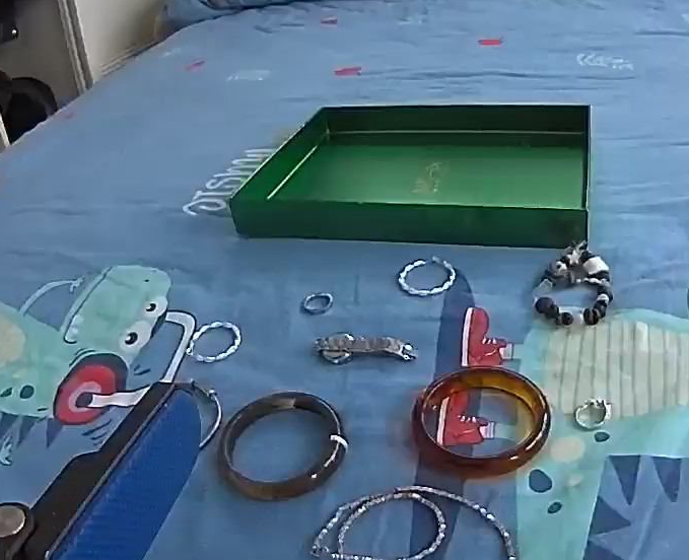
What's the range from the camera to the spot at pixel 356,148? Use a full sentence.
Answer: The range from the camera to the spot at pixel 356,148 is 26.2 in.
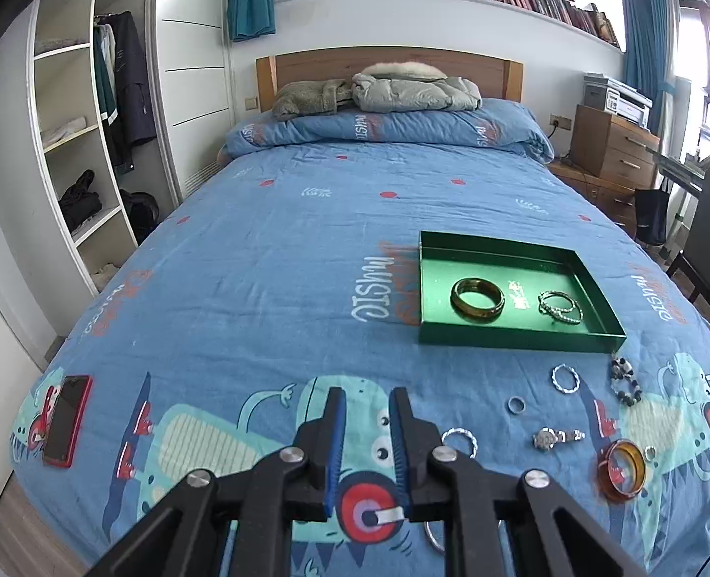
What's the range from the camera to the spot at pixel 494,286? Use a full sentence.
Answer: The range from the camera to the spot at pixel 494,286 is 16.2 in.
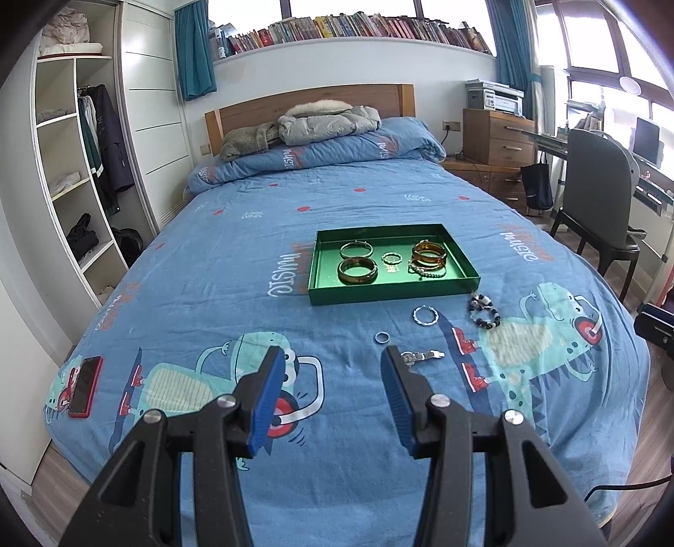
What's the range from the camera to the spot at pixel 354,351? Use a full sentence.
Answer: The range from the camera to the spot at pixel 354,351 is 14.3 in.
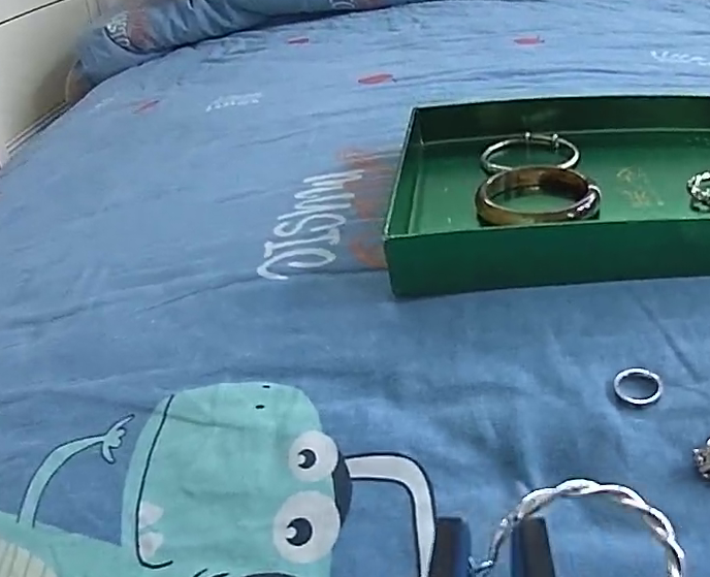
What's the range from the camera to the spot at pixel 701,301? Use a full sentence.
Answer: The range from the camera to the spot at pixel 701,301 is 11.0 in.
